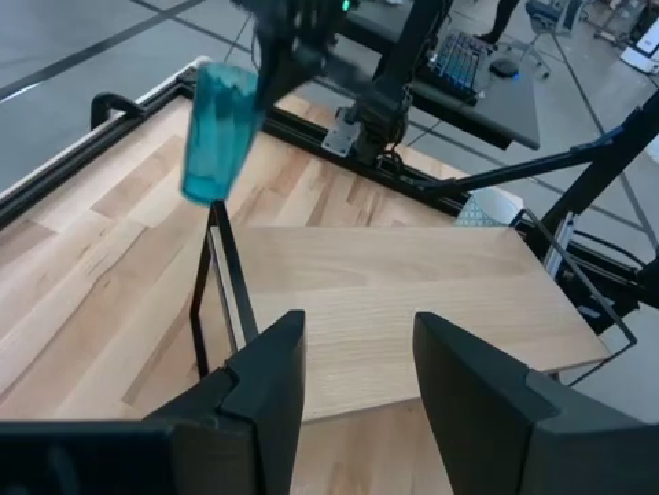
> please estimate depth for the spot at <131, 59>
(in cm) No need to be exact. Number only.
229
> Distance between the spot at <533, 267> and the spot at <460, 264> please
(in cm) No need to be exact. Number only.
9
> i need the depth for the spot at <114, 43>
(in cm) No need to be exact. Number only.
235
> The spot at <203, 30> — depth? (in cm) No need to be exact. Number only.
272
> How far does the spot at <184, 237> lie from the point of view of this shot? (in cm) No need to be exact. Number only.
56
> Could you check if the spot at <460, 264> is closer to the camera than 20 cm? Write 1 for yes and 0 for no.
0
